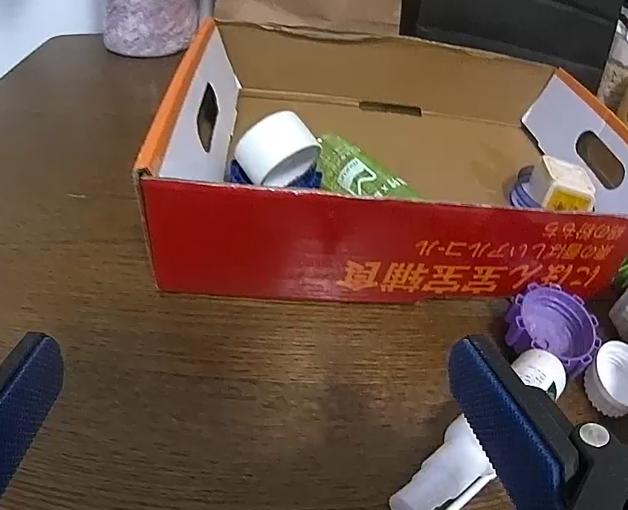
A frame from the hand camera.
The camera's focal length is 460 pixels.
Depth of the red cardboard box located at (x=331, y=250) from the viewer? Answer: 0.196m.
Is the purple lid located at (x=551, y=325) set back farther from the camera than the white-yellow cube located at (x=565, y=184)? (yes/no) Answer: No.
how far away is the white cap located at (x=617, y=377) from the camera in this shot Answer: 0.192m.
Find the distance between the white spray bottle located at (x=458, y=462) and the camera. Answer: 0.150m.
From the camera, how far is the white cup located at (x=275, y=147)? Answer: 0.236m.
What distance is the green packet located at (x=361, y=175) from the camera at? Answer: 0.257m.
